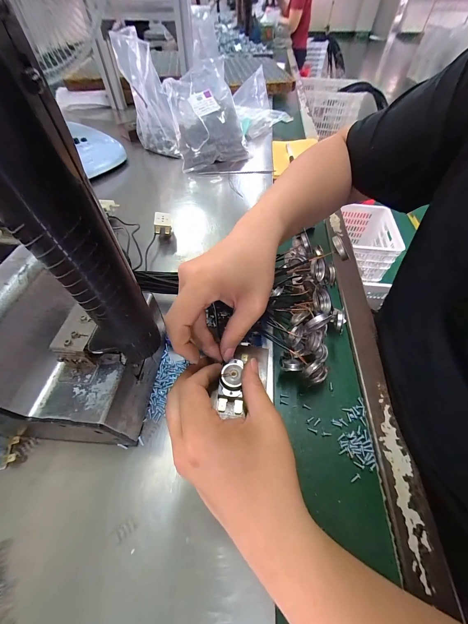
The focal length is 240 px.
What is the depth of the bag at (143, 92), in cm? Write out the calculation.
Edge pixels: (127, 26), (164, 156)
Real span ≈ 30.3 cm
Span in pixels = √((164 - 127)² + (156 - 26)²) = 135 px
Depth = focal length × real span / span in pixels = 240 × 30.3 / 135 = 53.9 cm
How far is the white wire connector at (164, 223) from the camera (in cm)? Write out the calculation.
Edge pixels: (162, 212), (162, 235)
Real span ≈ 3.7 cm
Span in pixels = 235 - 212 = 23 px
Depth = focal length × real span / span in pixels = 240 × 3.7 / 23 = 38.6 cm
